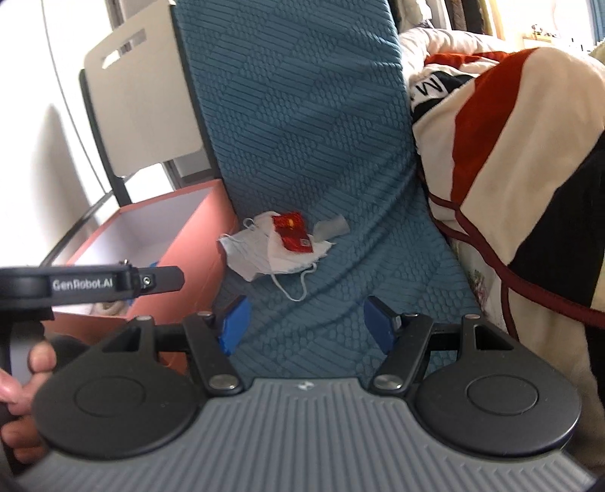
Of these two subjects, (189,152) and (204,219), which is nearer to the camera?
(204,219)

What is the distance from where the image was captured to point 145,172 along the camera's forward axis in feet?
3.01

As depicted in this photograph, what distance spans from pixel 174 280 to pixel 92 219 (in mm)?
708

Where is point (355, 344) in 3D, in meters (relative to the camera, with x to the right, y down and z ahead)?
(0.057, 0.126, 0.303)

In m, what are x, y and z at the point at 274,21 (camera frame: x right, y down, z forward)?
(-0.052, -0.349, 0.361)

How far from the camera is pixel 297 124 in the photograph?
0.45 meters

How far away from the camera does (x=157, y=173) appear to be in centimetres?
99.6

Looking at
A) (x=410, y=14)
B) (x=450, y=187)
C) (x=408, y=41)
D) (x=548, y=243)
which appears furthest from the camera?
(x=410, y=14)

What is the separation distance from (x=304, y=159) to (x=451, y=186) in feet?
0.82

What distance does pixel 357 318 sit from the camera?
33.5 centimetres

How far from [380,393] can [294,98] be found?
1.496ft

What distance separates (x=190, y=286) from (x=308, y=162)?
28.1 cm

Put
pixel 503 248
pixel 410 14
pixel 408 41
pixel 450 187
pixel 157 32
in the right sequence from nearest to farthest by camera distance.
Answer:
pixel 503 248, pixel 450 187, pixel 157 32, pixel 408 41, pixel 410 14

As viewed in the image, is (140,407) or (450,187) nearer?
(140,407)

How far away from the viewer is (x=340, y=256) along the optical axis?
1.426ft

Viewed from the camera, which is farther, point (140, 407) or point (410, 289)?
point (410, 289)

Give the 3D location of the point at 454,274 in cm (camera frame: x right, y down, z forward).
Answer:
(19.8, 5.2, 33.9)

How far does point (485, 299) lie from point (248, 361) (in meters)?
0.30

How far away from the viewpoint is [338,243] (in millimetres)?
462

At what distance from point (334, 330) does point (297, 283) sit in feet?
0.34

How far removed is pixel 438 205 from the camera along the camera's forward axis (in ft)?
1.22

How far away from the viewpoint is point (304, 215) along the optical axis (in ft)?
1.73

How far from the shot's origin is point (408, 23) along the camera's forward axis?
1050 millimetres
